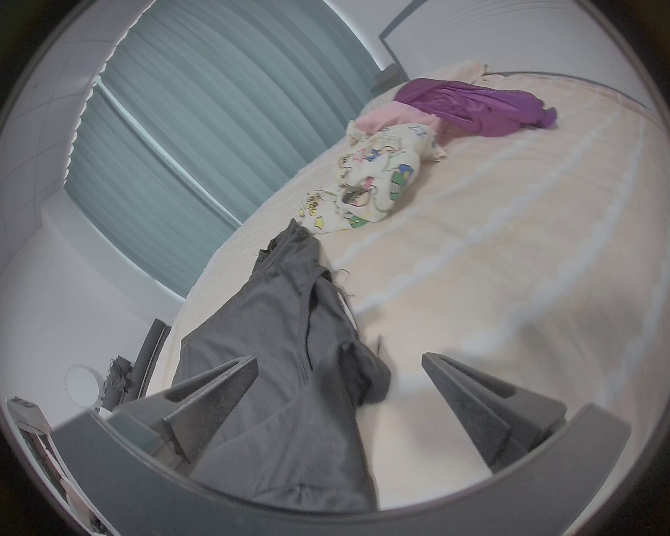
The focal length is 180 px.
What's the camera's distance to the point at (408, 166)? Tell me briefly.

Maybe 18.9 cm.

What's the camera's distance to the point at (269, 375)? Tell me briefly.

Maybe 17.5 cm.

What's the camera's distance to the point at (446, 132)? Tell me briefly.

Maybe 25.8 cm.

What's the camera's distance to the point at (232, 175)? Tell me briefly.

Maybe 131.6 cm.

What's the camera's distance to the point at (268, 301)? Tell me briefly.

Maybe 26.4 cm.

